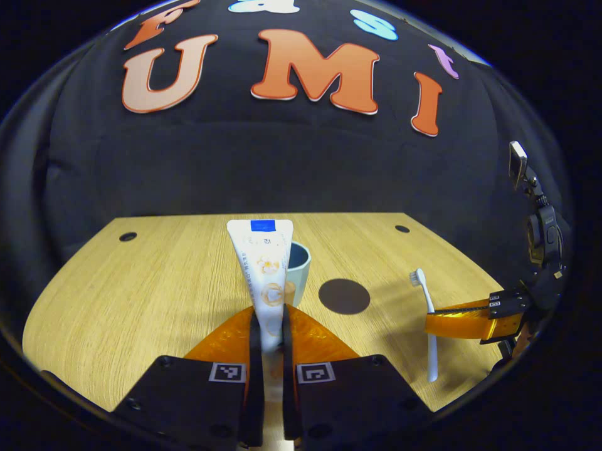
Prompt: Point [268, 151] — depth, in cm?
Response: 50.7

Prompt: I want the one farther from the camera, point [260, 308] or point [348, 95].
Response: point [348, 95]

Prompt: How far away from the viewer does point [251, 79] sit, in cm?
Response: 37.4

